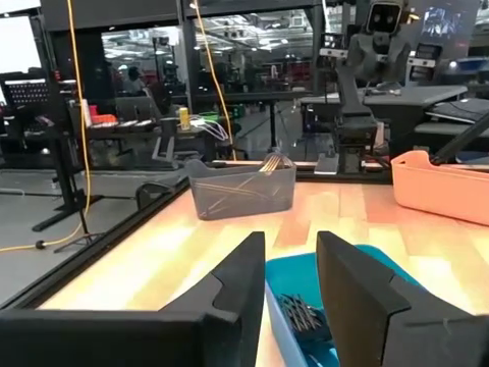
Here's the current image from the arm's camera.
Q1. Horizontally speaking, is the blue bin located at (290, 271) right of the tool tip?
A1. yes

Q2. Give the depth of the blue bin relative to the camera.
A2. 33.4 cm

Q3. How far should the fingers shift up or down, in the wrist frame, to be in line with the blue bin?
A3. down 13.9 cm

